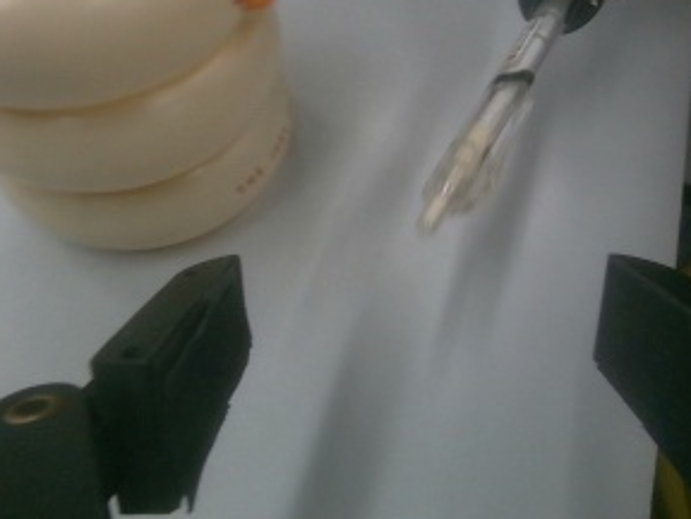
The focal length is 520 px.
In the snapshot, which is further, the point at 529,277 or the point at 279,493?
the point at 529,277

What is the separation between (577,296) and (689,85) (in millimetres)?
129

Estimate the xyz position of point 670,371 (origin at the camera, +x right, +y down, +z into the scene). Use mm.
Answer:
(50, 17, 78)

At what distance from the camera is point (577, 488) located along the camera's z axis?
146mm

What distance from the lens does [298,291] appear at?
17.8cm

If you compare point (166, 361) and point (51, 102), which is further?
point (51, 102)

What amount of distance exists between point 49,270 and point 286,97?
101 millimetres

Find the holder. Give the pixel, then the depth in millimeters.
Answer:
(106,111), 131 millimeters

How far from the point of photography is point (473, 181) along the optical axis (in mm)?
139

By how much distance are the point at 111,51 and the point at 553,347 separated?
0.149 m

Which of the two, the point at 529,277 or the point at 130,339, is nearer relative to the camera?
the point at 130,339

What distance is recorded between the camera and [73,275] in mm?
182

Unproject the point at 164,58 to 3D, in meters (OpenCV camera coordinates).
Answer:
(-0.042, -0.046, 0.122)

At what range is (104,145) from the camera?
136mm

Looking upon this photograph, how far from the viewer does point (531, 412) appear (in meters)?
0.157

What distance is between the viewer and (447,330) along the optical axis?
0.170 metres

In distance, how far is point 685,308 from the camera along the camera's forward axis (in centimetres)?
7.5

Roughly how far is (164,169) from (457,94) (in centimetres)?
13.2
